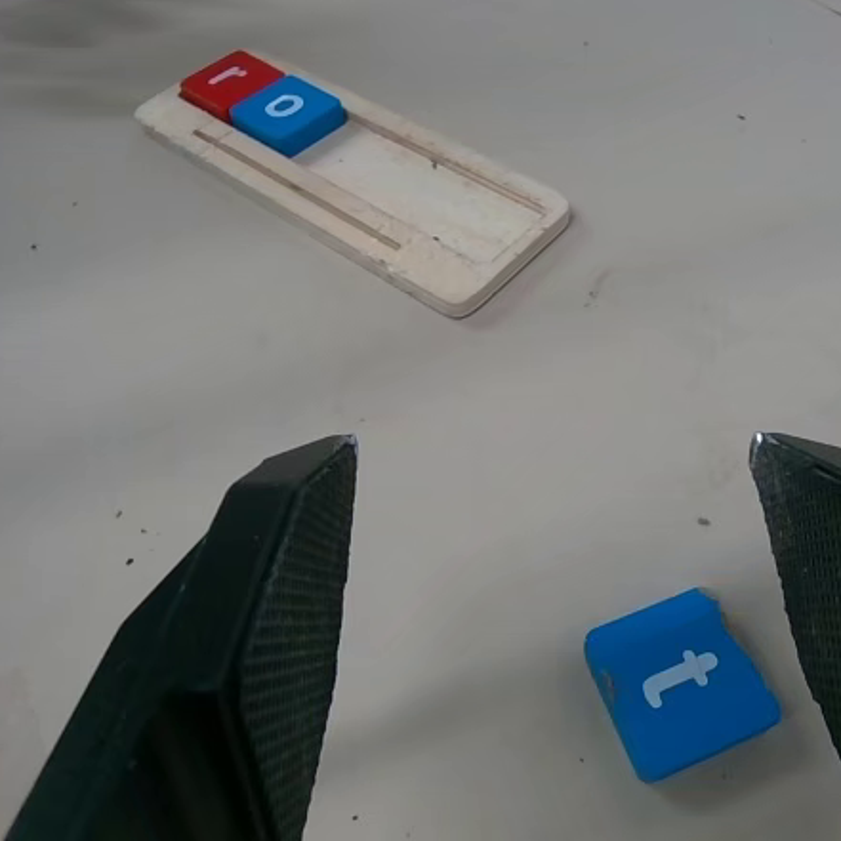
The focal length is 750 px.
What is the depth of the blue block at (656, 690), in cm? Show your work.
Actual span ≈ 3.0 cm
Edges: (608, 712), (742, 652)
Span in pixels = √((742 − 608)² + (712 − 652)²) = 147 px
Depth = focal length × actual span / span in pixels = 750 × 3.0 / 147 = 15.3 cm
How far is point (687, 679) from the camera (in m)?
0.150
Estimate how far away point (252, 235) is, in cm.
24.9
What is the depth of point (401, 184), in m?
0.259
